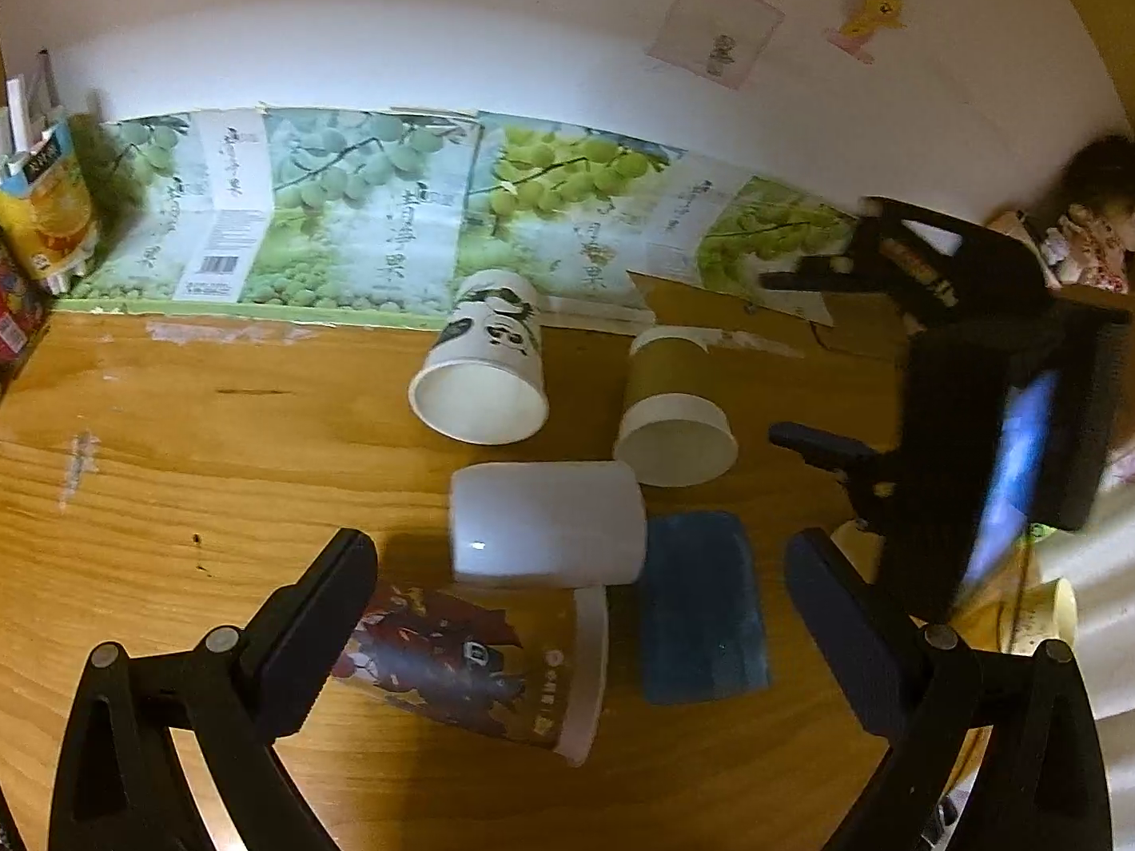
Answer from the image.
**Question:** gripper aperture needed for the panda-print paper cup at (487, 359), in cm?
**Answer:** Looks like 6.3 centimetres.

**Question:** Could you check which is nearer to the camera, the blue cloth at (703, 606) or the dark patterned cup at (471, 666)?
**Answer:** The dark patterned cup is nearer.

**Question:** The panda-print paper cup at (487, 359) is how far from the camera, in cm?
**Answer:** I'd estimate 23.6 centimetres.

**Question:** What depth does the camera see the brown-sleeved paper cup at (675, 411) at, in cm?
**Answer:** I'd estimate 26.1 centimetres.

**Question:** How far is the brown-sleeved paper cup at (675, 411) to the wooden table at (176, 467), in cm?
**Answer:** They're about 29.3 centimetres apart.

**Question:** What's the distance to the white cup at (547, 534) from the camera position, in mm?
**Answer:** About 218 millimetres.

